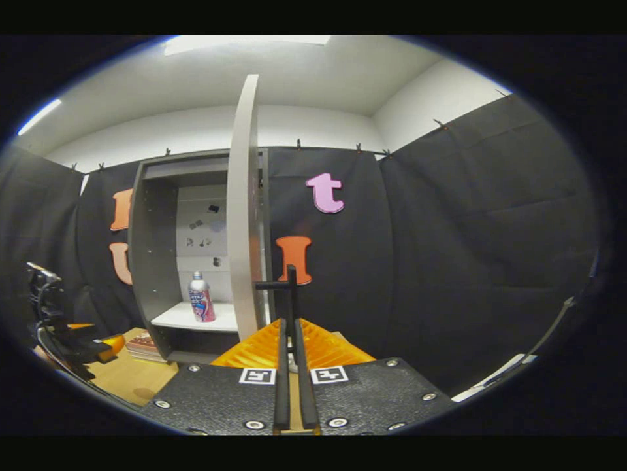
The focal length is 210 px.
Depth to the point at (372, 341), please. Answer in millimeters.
Somewhere near 882 millimetres.
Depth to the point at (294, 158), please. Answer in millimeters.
Somewhere near 1007 millimetres.
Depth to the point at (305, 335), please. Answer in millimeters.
Somewhere near 115 millimetres.
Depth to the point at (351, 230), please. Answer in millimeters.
Somewhere near 956 millimetres.
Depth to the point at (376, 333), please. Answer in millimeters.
Somewhere near 892 millimetres.
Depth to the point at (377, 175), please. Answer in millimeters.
Somewhere near 1079 millimetres.
